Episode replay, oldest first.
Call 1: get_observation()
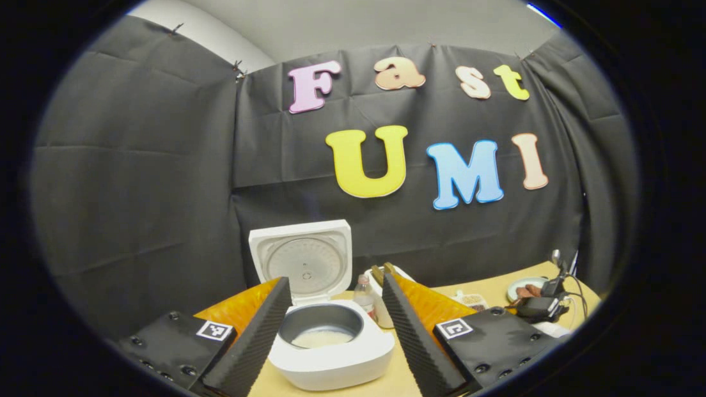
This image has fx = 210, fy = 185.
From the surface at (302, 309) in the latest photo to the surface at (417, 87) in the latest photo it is 1.129 metres.
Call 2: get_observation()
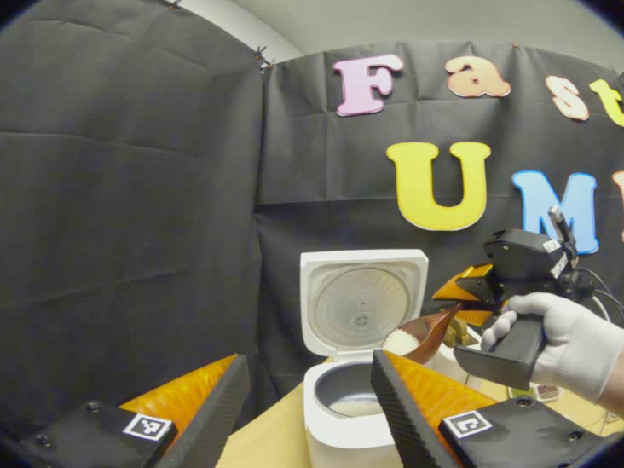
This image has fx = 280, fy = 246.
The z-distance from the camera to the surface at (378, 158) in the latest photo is 0.925 metres.
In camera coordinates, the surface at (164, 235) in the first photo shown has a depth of 0.508 metres.
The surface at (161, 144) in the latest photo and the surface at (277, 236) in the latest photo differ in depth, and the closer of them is the surface at (161, 144) in the latest photo.
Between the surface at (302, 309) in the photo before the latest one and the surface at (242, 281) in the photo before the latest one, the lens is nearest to the surface at (302, 309) in the photo before the latest one.
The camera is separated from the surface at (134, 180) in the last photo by 0.617 metres.
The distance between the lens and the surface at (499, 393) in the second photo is 0.468 metres.
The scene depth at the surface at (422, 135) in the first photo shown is 0.827 metres.
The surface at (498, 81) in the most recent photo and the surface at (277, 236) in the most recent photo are 1.149 metres apart.
